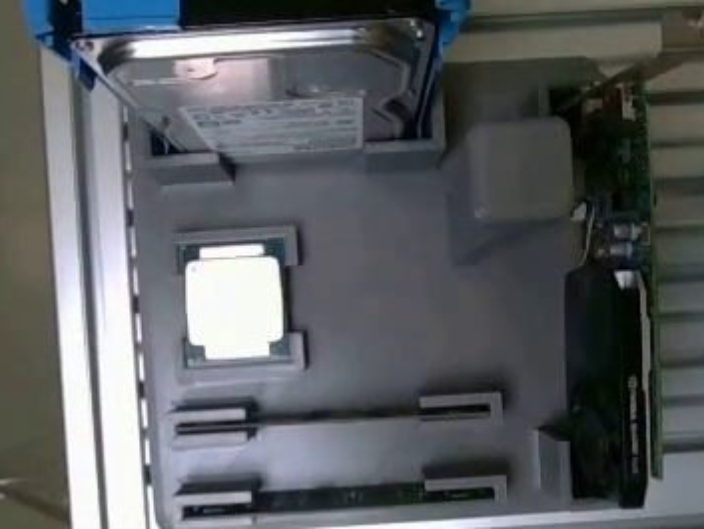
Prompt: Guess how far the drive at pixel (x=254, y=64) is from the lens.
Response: approx. 23.3cm

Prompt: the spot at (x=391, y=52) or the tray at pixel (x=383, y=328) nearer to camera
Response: the spot at (x=391, y=52)

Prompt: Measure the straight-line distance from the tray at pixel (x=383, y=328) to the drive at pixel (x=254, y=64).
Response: approx. 15.4cm

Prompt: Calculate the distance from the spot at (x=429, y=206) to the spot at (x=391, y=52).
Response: approx. 13.4cm

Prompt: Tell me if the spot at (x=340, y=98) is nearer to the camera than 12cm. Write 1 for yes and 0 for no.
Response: 0

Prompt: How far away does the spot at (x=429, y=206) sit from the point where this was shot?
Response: approx. 35.9cm

